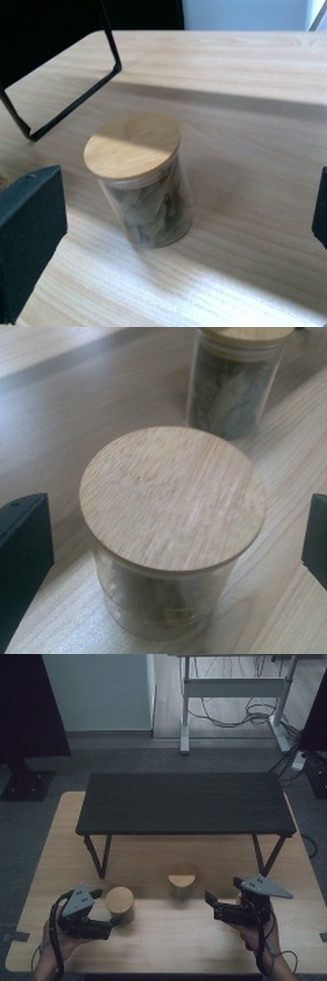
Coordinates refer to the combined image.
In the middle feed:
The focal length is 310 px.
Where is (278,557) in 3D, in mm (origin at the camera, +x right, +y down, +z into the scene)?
(70, 41, 194)

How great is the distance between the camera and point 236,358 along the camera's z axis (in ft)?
0.68

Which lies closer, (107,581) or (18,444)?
(107,581)

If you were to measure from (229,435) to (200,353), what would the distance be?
0.229 ft

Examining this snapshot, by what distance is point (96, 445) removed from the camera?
0.25 metres

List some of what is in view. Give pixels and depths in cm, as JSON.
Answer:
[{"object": "short jar", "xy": [172, 533], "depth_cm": 10.1}]

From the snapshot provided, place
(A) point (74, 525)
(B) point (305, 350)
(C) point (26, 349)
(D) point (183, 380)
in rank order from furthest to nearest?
(B) point (305, 350)
(C) point (26, 349)
(D) point (183, 380)
(A) point (74, 525)

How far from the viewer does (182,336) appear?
0.38 meters

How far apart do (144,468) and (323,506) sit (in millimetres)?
61

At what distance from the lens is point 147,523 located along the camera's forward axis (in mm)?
103

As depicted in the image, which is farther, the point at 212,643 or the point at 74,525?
the point at 74,525

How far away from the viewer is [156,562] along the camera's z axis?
3.71 inches

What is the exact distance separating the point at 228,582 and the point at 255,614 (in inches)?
0.86

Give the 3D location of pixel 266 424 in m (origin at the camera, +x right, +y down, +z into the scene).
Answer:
(0.090, -0.058, 0.279)

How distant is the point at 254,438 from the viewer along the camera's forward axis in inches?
10.46

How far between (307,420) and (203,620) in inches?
8.18

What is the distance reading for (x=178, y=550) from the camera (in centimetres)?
9.7

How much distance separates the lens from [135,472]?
0.12 metres
